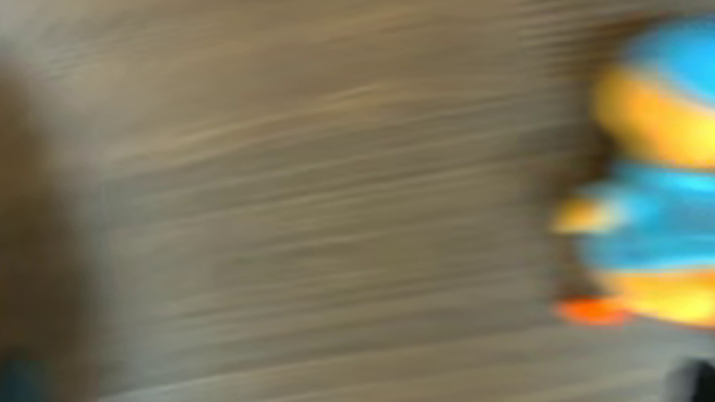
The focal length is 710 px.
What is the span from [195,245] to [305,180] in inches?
1.85

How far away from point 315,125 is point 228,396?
0.109m

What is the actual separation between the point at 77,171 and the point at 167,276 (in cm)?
5.0

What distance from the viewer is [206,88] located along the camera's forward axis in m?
0.251

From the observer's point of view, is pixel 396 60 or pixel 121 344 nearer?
pixel 396 60

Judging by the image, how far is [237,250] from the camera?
266 millimetres

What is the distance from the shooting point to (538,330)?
278 millimetres

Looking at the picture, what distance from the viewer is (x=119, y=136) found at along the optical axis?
0.254 metres

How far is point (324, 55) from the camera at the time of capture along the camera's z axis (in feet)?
0.818

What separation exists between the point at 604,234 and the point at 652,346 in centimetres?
6.8

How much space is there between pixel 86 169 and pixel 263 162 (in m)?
0.063

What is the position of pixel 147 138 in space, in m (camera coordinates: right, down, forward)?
(-0.075, -0.023, 0.254)

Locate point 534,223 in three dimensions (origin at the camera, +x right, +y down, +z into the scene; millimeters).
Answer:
(67, 8, 268)

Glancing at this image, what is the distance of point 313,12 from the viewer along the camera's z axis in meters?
0.245

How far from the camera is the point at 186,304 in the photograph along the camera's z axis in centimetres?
27.0

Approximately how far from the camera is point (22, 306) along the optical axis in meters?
0.268

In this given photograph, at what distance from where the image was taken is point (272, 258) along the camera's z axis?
267mm

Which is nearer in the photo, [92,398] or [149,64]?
[149,64]

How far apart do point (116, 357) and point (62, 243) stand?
0.156 ft

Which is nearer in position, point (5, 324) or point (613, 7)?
point (613, 7)

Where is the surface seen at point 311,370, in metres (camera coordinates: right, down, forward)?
(-0.017, 0.064, 0.279)
